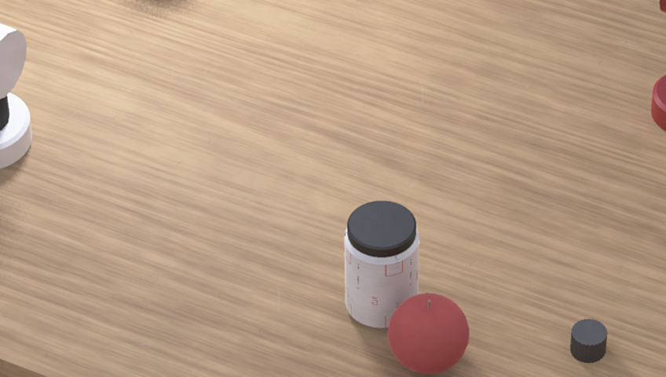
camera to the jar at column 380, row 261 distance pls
2.70 metres or so.

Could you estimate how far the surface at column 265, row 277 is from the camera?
The depth is 2.83 metres.

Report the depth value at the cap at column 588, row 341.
2.72 metres from the camera.

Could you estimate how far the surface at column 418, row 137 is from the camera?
Close to 2.97 metres.

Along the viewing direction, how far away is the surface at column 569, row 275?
Approximately 2.82 metres.

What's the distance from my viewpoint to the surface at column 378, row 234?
The camera is 2.70 metres from the surface at column 378, row 234.

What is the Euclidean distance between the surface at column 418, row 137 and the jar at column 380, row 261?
Approximately 0.30 metres.

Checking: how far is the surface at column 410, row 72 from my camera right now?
Roughly 3.05 metres from the viewpoint.

